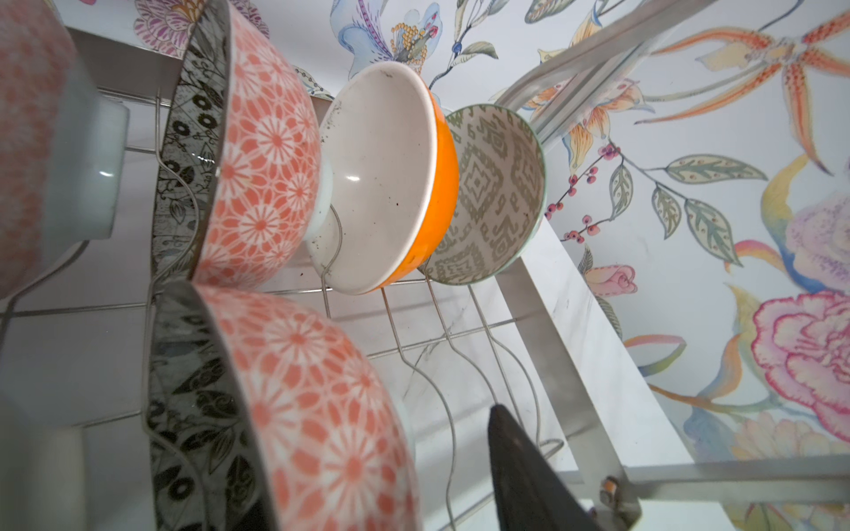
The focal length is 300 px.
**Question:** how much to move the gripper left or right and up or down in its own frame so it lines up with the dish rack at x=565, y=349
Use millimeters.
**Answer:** 104 millimetres to the right; 61 millimetres down

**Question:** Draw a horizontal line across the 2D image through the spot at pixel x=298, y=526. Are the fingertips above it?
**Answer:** yes

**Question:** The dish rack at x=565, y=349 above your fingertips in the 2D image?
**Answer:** yes

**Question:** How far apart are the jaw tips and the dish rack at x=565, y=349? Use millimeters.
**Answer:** 154 millimetres

